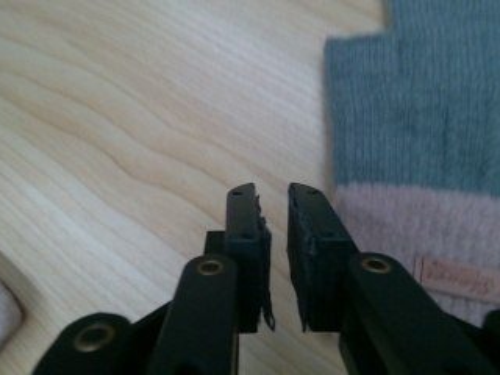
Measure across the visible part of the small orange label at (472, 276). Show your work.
Real size: about 1.2 cm
Endpoints: (468, 298), (475, 265)
Size in pixels = sqrt((475 - 468)^2 + (298 - 265)^2) = 34 px
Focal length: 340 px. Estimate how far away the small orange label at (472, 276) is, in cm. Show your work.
Distance from the camera = focal length * real size / size in pixels = 340 * 1.2 / 34 = 12.0 cm
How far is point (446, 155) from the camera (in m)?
0.131
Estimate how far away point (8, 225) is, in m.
0.150
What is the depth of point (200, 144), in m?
0.147
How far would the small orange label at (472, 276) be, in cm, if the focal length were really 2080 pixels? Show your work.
Distance from the camera = focal length * real size / size in pixels = 2080 * 1.2 / 34 = 73.4 cm
